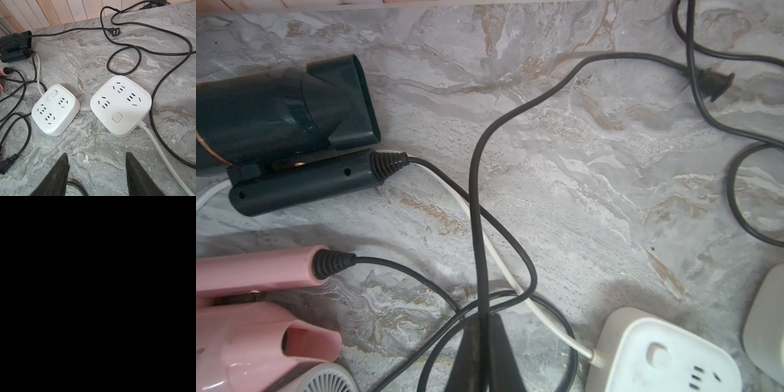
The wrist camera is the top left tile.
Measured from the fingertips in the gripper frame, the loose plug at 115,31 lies 0.053 m right, 0.105 m up and 0.339 m forward.
